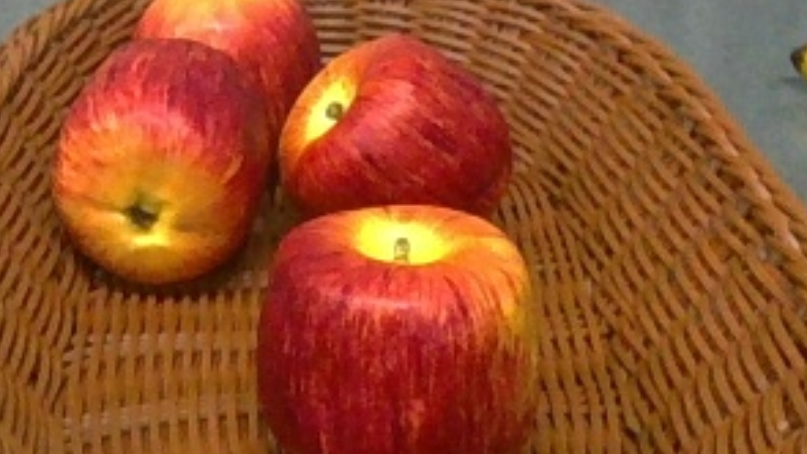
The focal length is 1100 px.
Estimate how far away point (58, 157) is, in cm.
32.3
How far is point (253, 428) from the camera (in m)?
0.289
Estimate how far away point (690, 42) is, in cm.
55.8
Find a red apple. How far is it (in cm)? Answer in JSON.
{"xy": [165, 140], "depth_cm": 30.8}
